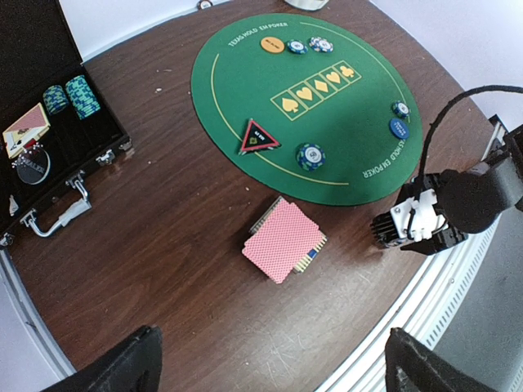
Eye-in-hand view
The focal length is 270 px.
The physical width of the pink-backed cards located at column 282, row 238 comes out to 9.3 centimetres.
The pink-backed cards located at column 282, row 238 lies at roughly 35.1 centimetres from the camera.
The green mat located at column 237, row 90 lies at roughly 44.9 centimetres from the camera.
